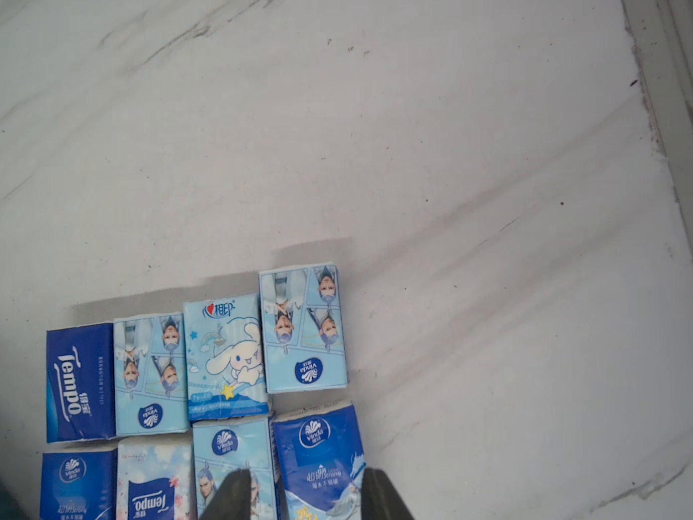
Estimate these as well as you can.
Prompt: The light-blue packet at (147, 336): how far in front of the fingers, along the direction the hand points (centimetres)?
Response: Approx. 12.6 centimetres.

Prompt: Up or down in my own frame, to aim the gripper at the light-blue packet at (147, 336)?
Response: Down.

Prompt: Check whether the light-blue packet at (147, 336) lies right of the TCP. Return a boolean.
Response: False

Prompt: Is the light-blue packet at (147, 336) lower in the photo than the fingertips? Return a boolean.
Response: False.

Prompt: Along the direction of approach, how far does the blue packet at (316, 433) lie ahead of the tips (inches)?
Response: Approx. 3.3 inches.

